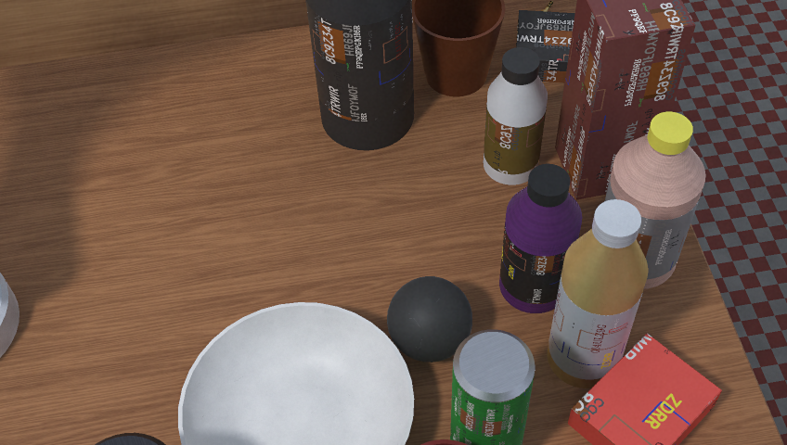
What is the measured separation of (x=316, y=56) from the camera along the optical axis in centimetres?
87.9

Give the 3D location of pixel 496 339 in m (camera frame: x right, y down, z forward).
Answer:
(0.067, 0.077, 0.671)

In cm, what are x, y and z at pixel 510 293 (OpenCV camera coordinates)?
(9.5, 5.7, 82.9)

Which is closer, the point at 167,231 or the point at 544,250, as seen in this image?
the point at 544,250

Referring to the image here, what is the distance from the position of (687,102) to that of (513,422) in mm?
1236

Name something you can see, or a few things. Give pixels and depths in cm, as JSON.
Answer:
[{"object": "box", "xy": [645, 400], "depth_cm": 75.7}, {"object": "can", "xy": [491, 388], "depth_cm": 65.0}]

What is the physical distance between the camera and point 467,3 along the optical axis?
969mm

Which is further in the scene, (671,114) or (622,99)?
(622,99)

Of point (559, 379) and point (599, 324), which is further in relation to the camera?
point (559, 379)

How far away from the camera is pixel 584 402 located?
75.7cm

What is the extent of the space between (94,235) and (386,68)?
0.294 metres

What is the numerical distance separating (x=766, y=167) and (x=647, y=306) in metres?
0.966

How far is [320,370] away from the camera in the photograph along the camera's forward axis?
806mm

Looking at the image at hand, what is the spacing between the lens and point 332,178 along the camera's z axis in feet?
3.038

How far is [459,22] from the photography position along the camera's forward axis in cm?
98.6

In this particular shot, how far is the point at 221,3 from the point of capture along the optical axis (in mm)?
1214

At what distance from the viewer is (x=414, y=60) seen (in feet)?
3.314

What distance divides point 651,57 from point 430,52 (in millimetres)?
231
